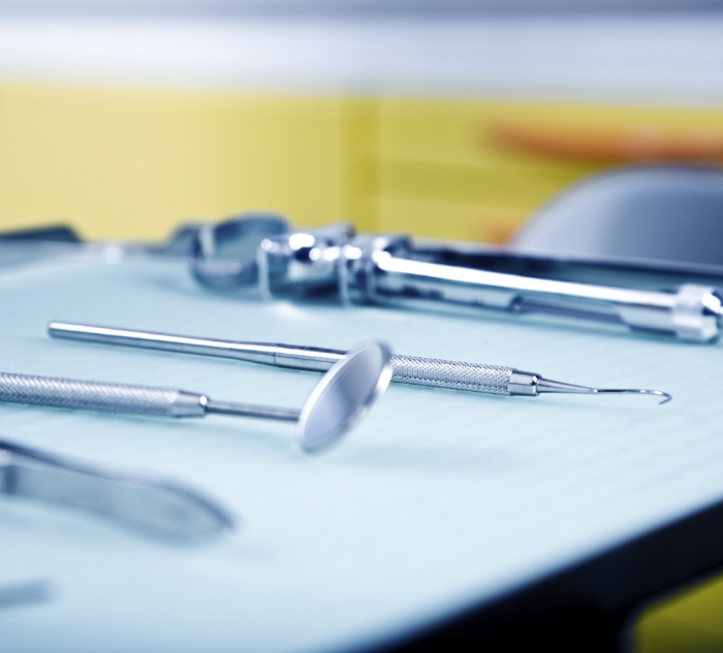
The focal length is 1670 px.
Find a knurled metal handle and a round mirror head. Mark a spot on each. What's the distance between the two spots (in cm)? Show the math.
Knurled metal handle: pixel (450, 374), depth ≈ 34.6 cm
Round mirror head: pixel (344, 394), depth ≈ 30.8 cm
Offset across the image ≈ 2.2 cm
Depth offset = 34.6 - 30.8 = 3.8 cm
Straight-line distance = sqrt(offset across the image^2 + depth offset^2) = sqrt(2.2^2 + 3.8^2) = 4.4 cm
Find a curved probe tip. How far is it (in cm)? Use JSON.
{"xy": [637, 391], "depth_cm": 33.4}
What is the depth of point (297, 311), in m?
0.425
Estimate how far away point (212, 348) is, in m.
0.370
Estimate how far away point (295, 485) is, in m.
0.295
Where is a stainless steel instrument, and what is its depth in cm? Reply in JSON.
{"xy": [332, 358], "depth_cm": 35.2}
